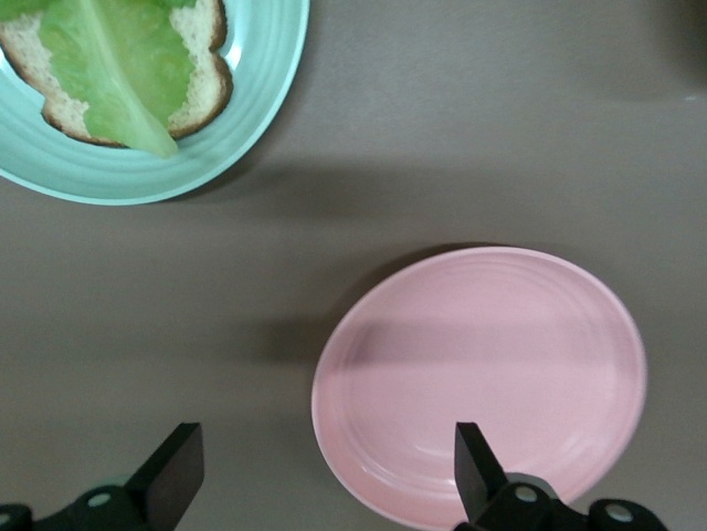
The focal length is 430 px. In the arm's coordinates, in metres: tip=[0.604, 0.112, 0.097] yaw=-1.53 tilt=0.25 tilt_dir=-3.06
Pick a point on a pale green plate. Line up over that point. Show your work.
Pale green plate: at (60, 166)
Where the gripper would land: (336, 334)
Error right in the image ≈ -0.138 m
Error up in the image ≈ 0.093 m
Image right, in the arm's axes = (cos(yaw), sin(yaw)) = (cos(-1.53), sin(-1.53)) = (0.041, -0.999)
Image up, in the arm's axes = (-sin(yaw), cos(yaw)) = (0.999, 0.041)
Move = error right · image right + error up · image up = -0.138 · (0.041, -0.999) + 0.093 · (0.999, 0.041) = (0.087, 0.142) m
New position = tip + move = (0.604, 0.112) + (0.087, 0.142) = (0.691, 0.254) m
Length of the move = √(0.087² + 0.142²) = 0.167 m
Lined up to begin with (within 0.02 m)? 0.167 ≥ 0.02, so no
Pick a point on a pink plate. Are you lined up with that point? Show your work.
Pink plate: at (506, 340)
Where the gripper would land: (336, 334)
Error right in the image ≈ 0.104 m
Error up in the image ≈ -0.018 m
Image right, in the arm's axes = (cos(yaw), sin(yaw)) = (cos(-1.53), sin(-1.53)) = (0.041, -0.999)
Image up, in the arm's axes = (-sin(yaw), cos(yaw)) = (0.999, 0.041)
Move = error right · image right + error up · image up = 0.104 · (0.041, -0.999) + (-0.018) · (0.999, 0.041) = (-0.014, -0.105) m
New position = tip + move = (0.604, 0.112) + (-0.014, -0.105) = (0.590, 0.007) m
Length of the move = √((-0.014)² + (-0.105)²) = 0.106 m
Lined up (within 0.02 m)? 0.106 ≥ 0.02, so no
